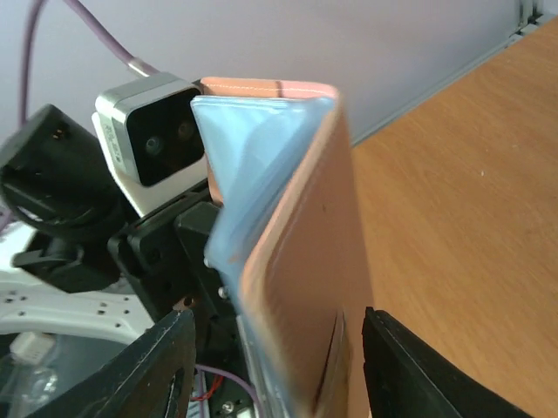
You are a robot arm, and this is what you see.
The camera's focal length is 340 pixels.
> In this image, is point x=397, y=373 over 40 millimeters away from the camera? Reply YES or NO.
YES
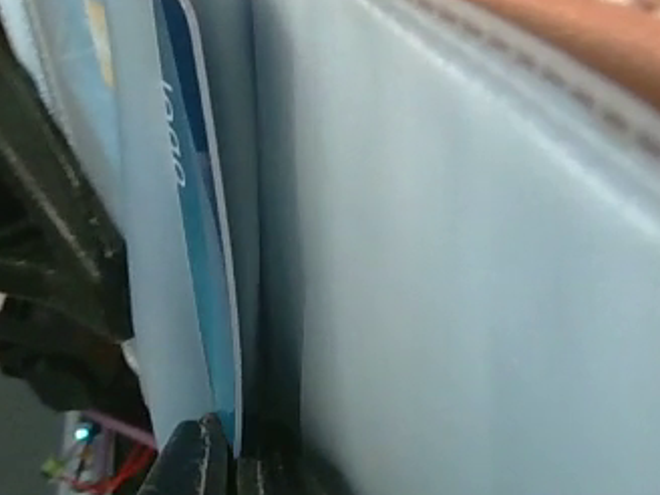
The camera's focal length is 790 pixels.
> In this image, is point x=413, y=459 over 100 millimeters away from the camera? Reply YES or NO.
NO
